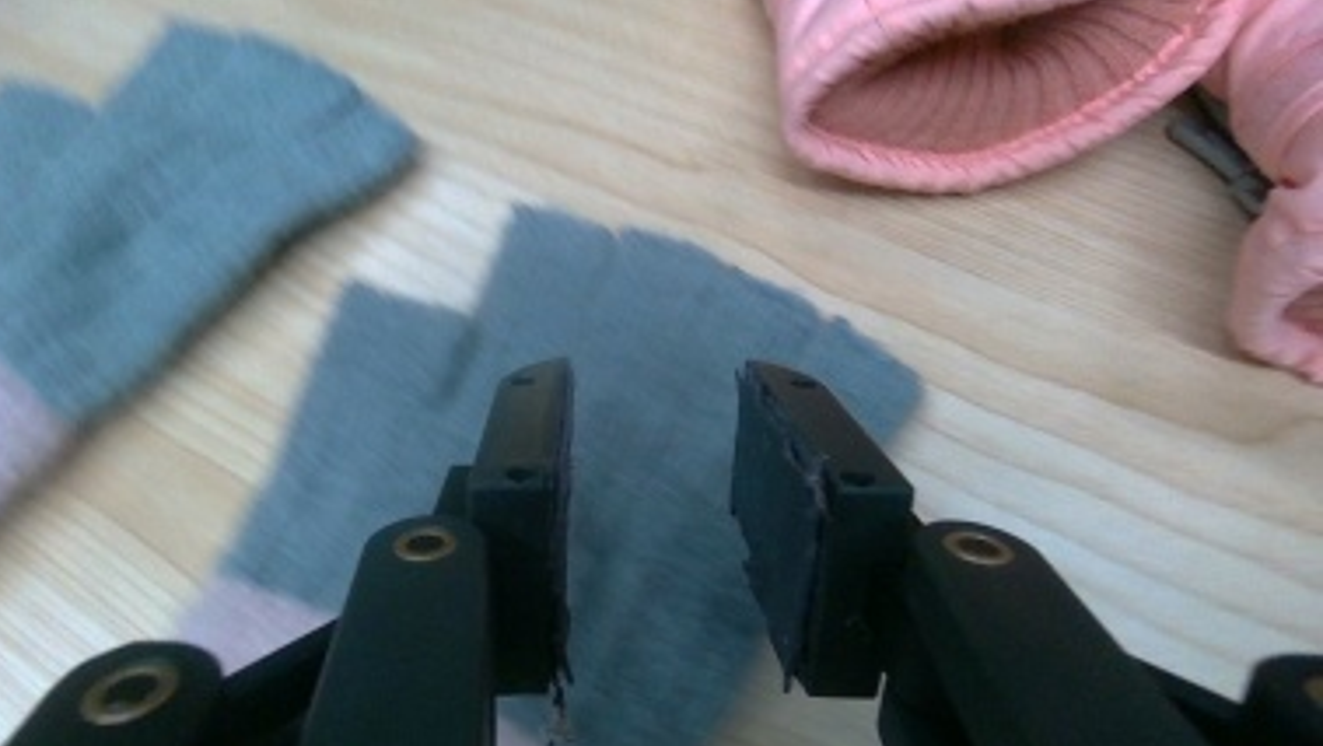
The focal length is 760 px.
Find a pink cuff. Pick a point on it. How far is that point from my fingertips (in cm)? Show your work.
Where the fingertips would meet: at (639, 436), depth: about 11.2 cm
Pink cuff: at (964, 75), depth: about 16.2 cm
Ahead = object depth - fingertip depth = 16.2 - 11.2 = 5.0 cm
Right of the fingertips: about 7.3 cm
Down from the fingertips: about -7.4 cm
Distance = sqrt(ahead^2 + right^2 + down^2) = sqrt(5.0^2 + 7.3^2 + (-7.4)^2) = 11.5 cm
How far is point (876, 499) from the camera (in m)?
0.071
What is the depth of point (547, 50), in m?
0.211
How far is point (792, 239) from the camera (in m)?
0.176
